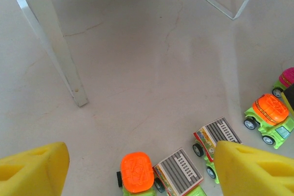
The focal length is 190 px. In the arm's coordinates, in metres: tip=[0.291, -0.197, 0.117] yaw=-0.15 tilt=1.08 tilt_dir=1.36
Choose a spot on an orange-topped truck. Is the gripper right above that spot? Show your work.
Orange-topped truck: at (137, 173)
Where the gripper would land: (132, 175)
Gap right in the picture ≈ 0.004 m
Gap up in the picture ≈ 0.002 m
Picture right, in the arm's axes = (cos(yaw), sin(yaw)) = (cos(-0.15), sin(-0.15)) = (0.989, -0.149)
Picture up, in the arm's axes = (-sin(yaw), cos(yaw)) = (0.149, 0.989)
Move = gap right × picture right + gap up × picture up = 0.004 × (0.989, -0.149) + 0.002 × (0.149, 0.989) = (0.004, 0.001) m
Goal = tip + move = (0.291, -0.197) + (0.004, 0.001) = (0.295, -0.196) m
Distance to move = √(0.004² + 0.001²) = 0.004 m
Lined up (within 0.02 m)? 0.004 < 0.02, so yes
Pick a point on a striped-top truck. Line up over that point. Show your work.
Striped-top truck: at (179, 173)
Where the gripper would land: (132, 175)
Gap right in the picture ≈ 0.036 m
Gap up in the picture ≈ 0.001 m
Picture right, in the arm's axes = (cos(yaw), sin(yaw)) = (cos(-0.15), sin(-0.15)) = (0.989, -0.149)
Picture up, in the arm's axes = (-sin(yaw), cos(yaw)) = (0.149, 0.989)
Move = gap right × picture right + gap up × picture up = 0.036 × (0.989, -0.149) + 0.001 × (0.149, 0.989) = (0.036, -0.004) m
Goal = tip + move = (0.291, -0.197) + (0.036, -0.004) = (0.327, -0.201) m
Distance to move = √(0.036² + (-0.004)²) = 0.036 m
Already lined up (within 0.02 m)? 0.036 ≥ 0.02, so no
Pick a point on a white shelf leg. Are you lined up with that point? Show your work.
White shelf leg: at (49, 36)
Where the gripper would land: (132, 175)
Gap right in the picture ≈ -0.060 m
Gap up in the picture ≈ 0.072 m
Picture right, in the arm's axes = (cos(yaw), sin(yaw)) = (cos(-0.15), sin(-0.15)) = (0.989, -0.149)
Picture up, in the arm's axes = (-sin(yaw), cos(yaw)) = (0.149, 0.989)
Move = gap right × picture right + gap up × picture up = -0.060 × (0.989, -0.149) + 0.072 × (0.149, 0.989) = (-0.049, 0.080) m
Goal = tip + move = (0.291, -0.197) + (-0.049, 0.080) = (0.242, -0.117) m
Distance to move = √((-0.049)² + 0.080²) = 0.094 m
Lined up (within 0.02 m)? 0.094 ≥ 0.02, so no
